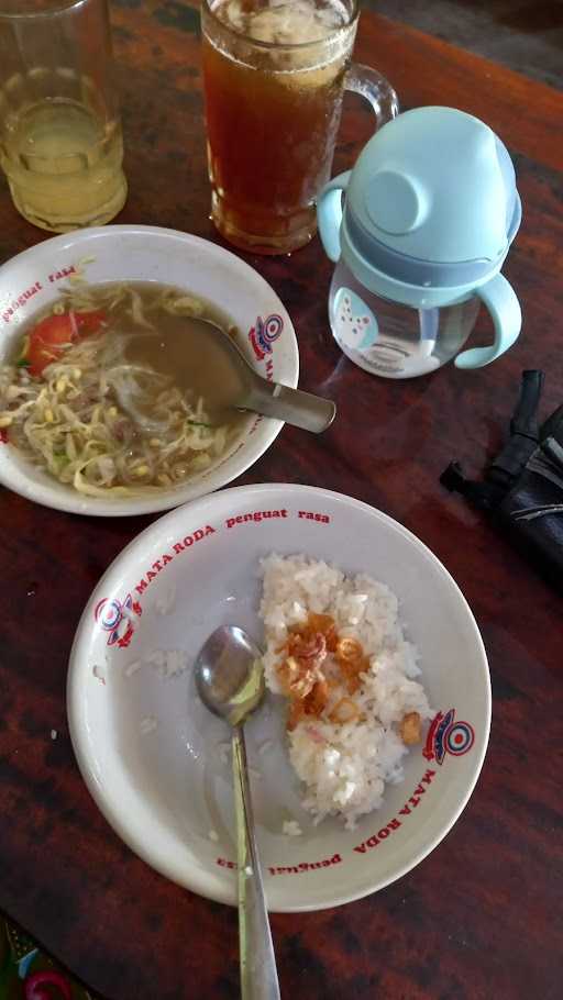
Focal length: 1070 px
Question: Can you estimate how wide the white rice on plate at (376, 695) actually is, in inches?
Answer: 2.8 in.

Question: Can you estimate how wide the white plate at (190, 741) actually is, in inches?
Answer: 7.9 in.

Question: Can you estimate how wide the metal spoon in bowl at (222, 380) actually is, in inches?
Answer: 1.9 in.

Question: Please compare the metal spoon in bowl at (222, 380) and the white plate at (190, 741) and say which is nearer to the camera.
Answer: The white plate.

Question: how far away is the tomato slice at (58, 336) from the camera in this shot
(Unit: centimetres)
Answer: 61.2 cm.

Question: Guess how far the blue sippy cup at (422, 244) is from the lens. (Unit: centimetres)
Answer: 50.8 cm.

